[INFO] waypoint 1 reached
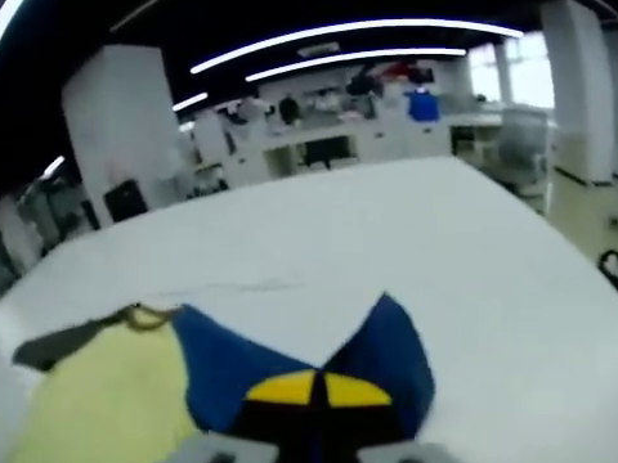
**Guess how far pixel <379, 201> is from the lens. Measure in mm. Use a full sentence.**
Pixel <379, 201> appears at a camera distance of 583 mm.

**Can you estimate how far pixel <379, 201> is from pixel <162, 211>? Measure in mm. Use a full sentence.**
Measured point to point, pixel <162, 211> and pixel <379, 201> are 893 mm apart.

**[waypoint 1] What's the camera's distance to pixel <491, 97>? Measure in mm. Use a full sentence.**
From where the picture was taken, pixel <491, 97> is about 4448 mm away.

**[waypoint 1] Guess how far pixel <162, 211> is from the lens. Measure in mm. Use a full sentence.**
Looking through the camera, pixel <162, 211> is about 1029 mm away.

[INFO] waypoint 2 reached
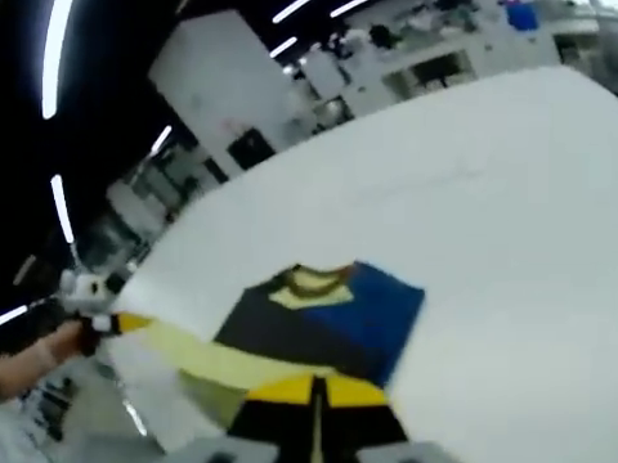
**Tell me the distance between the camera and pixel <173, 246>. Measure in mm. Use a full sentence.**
From the viewpoint of this photo, pixel <173, 246> is 1274 mm away.

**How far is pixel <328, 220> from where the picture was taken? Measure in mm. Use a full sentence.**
Looking through the camera, pixel <328, 220> is about 543 mm away.

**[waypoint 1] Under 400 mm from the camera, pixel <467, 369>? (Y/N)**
Y

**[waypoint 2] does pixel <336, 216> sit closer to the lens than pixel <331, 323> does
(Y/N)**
N

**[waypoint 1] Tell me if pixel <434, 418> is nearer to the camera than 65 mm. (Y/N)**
N

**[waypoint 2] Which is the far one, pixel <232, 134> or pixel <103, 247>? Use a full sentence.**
Comparing pixel <103, 247> and pixel <232, 134>, the more distant object is pixel <103, 247>.

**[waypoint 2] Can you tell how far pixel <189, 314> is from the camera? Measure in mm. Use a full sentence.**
The depth at pixel <189, 314> is 590 mm.

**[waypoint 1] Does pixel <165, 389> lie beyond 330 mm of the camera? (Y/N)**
N

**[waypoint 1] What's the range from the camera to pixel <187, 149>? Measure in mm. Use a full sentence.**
The estimated depth of pixel <187, 149> from the camera is 2458 mm.

